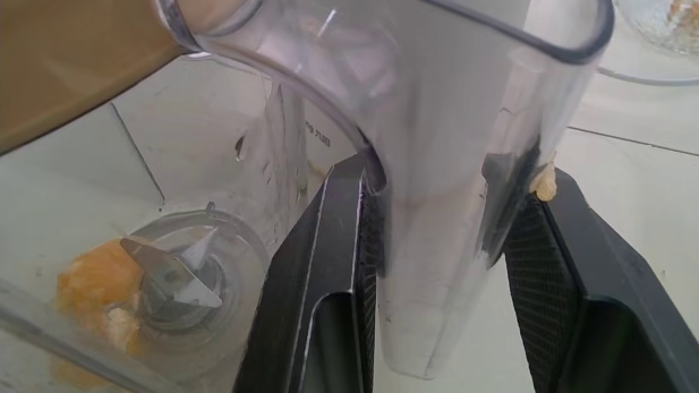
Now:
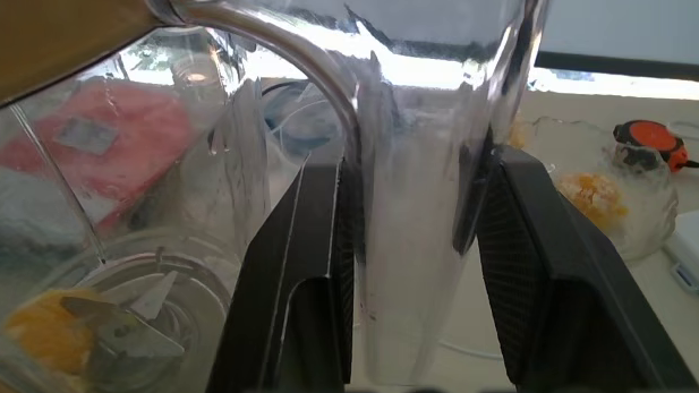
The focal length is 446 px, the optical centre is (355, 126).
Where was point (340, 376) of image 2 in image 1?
on the gripper
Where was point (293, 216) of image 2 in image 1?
on the gripper
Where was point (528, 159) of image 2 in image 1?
on the gripper
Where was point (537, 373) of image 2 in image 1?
on the gripper
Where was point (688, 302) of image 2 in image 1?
out of view
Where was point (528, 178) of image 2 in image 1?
on the gripper
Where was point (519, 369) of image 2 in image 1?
on the gripper
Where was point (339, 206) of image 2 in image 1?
on the gripper
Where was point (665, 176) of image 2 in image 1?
out of view
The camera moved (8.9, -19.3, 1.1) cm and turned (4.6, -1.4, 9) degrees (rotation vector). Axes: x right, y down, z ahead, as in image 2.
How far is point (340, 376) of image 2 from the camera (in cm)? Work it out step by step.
Match in image 1: it moves with the camera, so can't triangulate
Estimated depth: about 6.6 cm
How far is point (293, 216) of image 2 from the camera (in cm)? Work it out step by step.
Match in image 1: it moves with the camera, so can't triangulate
Estimated depth: about 6.8 cm
